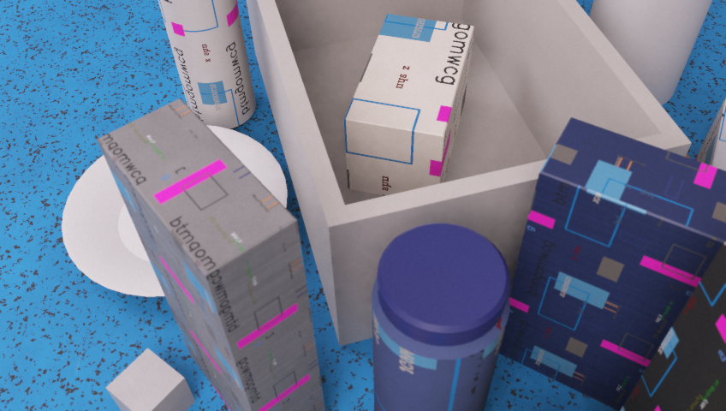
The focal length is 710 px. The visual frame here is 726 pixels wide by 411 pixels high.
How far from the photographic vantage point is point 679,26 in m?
0.508

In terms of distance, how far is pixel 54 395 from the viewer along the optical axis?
424 mm

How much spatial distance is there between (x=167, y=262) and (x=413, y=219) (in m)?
0.125

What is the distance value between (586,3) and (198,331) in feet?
1.627

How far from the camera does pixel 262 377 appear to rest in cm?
32.3

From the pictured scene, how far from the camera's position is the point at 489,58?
0.603 meters

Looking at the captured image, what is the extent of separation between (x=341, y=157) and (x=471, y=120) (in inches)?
4.30

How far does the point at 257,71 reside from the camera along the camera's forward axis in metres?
0.611

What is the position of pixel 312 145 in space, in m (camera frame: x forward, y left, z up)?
(0.385, 0.027, 0.032)

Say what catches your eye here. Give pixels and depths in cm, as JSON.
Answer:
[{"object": "box", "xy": [407, 105], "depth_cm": 47.2}, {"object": "jar", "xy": [437, 319], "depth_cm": 28.5}]

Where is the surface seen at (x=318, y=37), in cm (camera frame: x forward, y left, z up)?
(61.9, 3.9, 14.6)

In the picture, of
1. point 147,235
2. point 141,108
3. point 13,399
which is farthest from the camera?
point 141,108

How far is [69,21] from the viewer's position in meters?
0.663

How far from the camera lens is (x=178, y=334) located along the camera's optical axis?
449 mm

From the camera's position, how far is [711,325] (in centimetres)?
25.3

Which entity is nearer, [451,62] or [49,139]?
[451,62]

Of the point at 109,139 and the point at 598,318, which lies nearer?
the point at 109,139

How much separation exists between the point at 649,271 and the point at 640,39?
26.3cm
